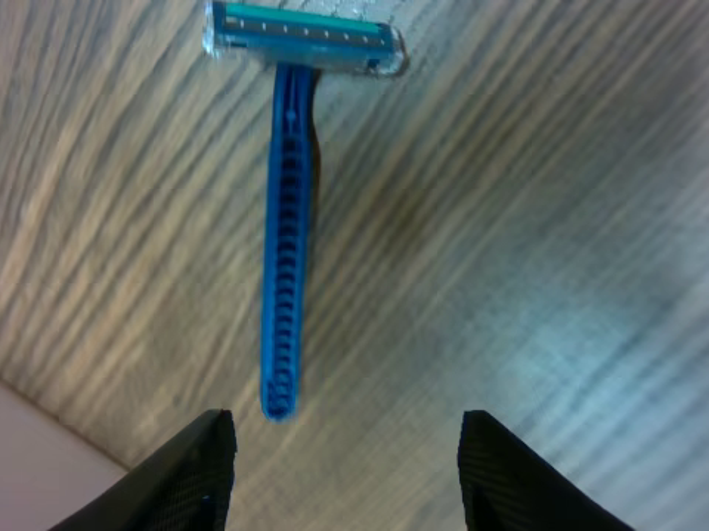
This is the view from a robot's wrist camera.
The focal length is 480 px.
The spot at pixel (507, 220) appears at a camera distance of 13 centimetres.
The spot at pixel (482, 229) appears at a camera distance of 13 centimetres.
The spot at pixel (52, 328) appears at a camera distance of 16 centimetres.
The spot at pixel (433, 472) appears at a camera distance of 16 centimetres.
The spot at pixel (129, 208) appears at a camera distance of 14 centimetres.
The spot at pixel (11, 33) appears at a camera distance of 13 centimetres.
